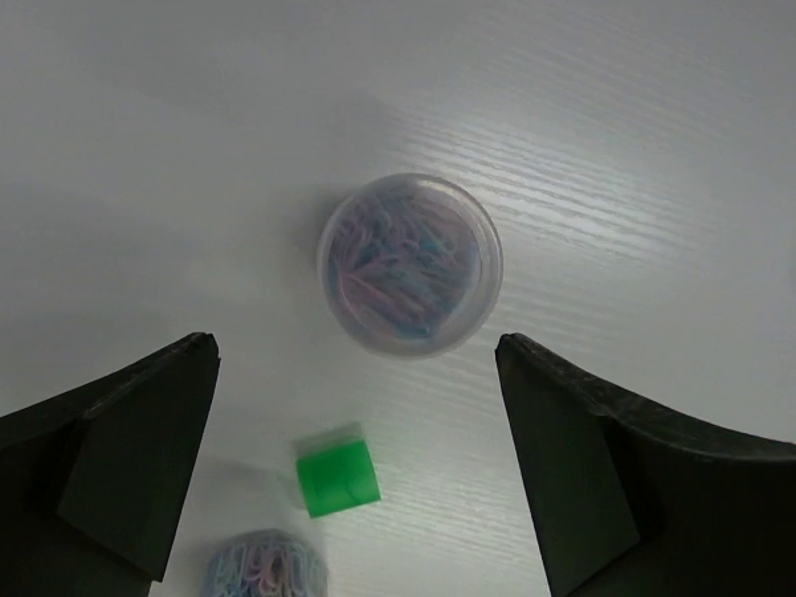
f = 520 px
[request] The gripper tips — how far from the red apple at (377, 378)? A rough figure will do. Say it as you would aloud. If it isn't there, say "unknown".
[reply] unknown
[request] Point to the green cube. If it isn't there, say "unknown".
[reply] (338, 475)
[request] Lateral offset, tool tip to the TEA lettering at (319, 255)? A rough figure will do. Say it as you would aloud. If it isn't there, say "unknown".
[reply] unknown
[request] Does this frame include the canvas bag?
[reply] no
